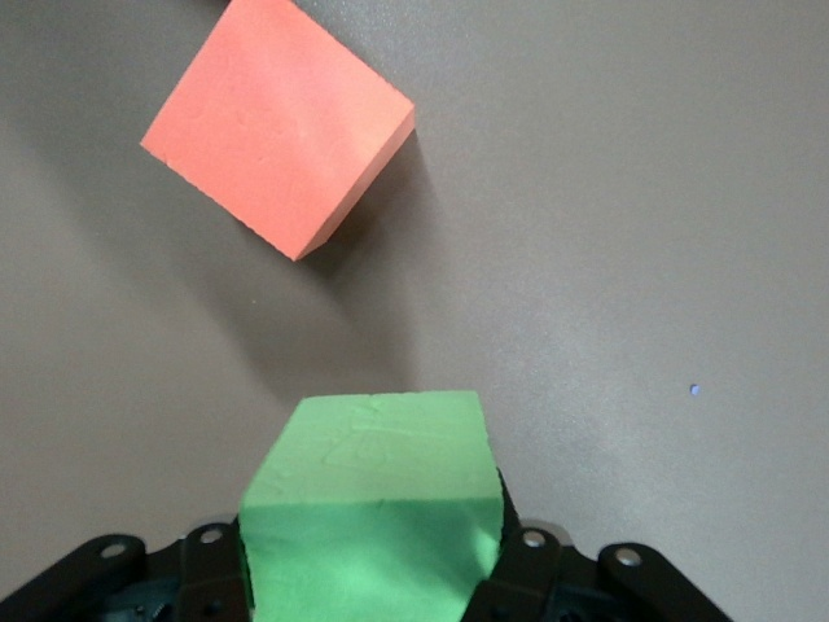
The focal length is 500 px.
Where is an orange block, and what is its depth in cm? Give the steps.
Location: (280, 123)
Edge pixels: (218, 203), (339, 43)
Apparent size = √((339 − 218)² + (203 − 43)²) = 201 px
Real size ≈ 6.1 cm
Depth = focal length × real size ÷ apparent size = 500 × 6.1 ÷ 201 = 15.2 cm
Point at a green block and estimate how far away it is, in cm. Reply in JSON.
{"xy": [371, 504], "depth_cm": 10.8}
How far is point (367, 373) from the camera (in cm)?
23.5
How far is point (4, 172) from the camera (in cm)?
21.2
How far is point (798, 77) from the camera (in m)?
0.204
